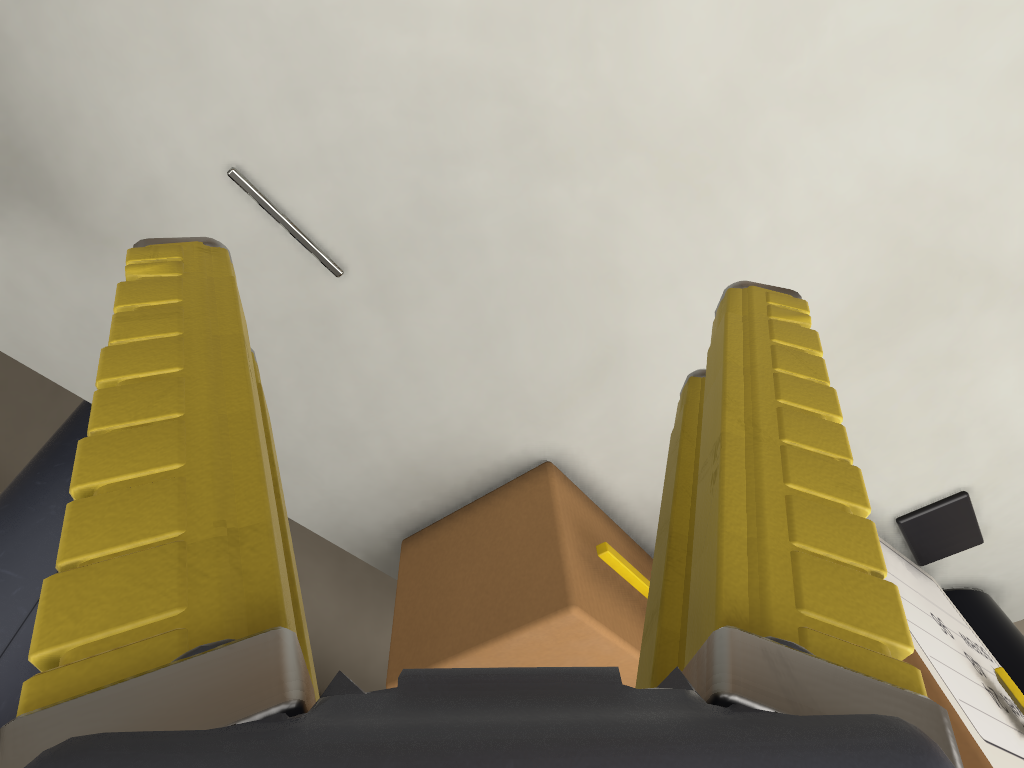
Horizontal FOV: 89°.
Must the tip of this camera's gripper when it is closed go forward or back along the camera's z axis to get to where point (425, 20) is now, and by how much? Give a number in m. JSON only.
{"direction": "forward", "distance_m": 0.261}

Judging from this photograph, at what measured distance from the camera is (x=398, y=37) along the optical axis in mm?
412

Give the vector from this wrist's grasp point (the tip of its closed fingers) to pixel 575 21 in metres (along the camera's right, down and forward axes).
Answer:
(0.058, -0.271, 0.268)

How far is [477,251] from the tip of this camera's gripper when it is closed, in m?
0.401

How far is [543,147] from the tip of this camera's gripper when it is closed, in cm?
38.2

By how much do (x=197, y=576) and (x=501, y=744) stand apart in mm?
39

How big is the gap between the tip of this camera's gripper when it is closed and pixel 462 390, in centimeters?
49.5

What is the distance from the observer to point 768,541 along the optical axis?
0.074 metres

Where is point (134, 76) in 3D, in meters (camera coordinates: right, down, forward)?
(-0.300, -0.244, 0.416)

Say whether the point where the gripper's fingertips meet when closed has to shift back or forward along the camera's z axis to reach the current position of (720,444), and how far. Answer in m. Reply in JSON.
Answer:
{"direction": "back", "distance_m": 0.055}

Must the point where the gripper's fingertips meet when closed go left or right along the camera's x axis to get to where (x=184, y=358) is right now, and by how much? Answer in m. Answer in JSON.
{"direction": "left", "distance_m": 0.048}

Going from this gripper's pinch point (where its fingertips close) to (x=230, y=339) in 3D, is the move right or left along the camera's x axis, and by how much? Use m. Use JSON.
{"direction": "left", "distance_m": 0.044}

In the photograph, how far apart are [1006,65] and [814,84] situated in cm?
16.8

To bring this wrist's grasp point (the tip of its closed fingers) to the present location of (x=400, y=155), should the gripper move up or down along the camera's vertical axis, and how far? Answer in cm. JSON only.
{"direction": "up", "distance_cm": 18.8}

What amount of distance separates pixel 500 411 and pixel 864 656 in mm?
604

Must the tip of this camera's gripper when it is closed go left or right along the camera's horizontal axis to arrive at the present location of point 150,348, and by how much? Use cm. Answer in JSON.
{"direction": "left", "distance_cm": 5.4}

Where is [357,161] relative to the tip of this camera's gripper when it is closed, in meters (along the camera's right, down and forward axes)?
(-0.130, -0.183, 0.321)

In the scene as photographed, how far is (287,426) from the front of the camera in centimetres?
65.4

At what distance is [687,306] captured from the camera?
1.921 feet

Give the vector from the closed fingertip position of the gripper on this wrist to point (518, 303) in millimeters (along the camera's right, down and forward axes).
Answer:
(15, -72, 422)
